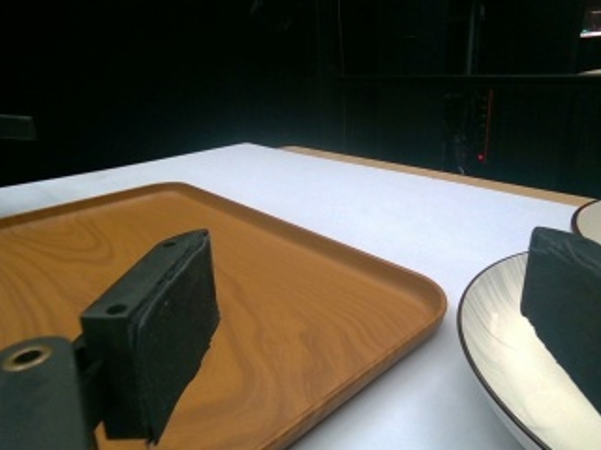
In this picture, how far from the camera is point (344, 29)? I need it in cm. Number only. 154.5
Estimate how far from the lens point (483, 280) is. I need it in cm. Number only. 19.8
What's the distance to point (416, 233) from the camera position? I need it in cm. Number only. 33.4
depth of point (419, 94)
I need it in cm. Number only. 157.9
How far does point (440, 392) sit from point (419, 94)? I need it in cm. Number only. 157.8
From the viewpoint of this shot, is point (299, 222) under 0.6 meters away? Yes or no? Yes
